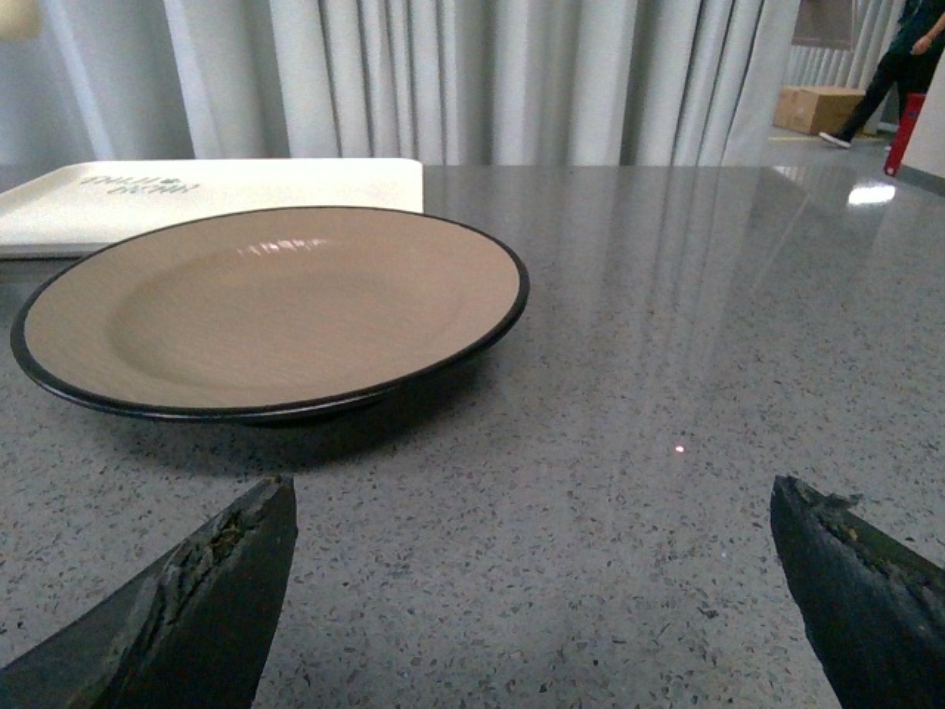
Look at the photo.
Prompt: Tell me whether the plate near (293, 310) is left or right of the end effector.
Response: Left

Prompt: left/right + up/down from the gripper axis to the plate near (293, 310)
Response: 10.4 centimetres left, then 6.4 centimetres down

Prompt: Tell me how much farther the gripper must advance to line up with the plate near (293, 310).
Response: 20.8 centimetres

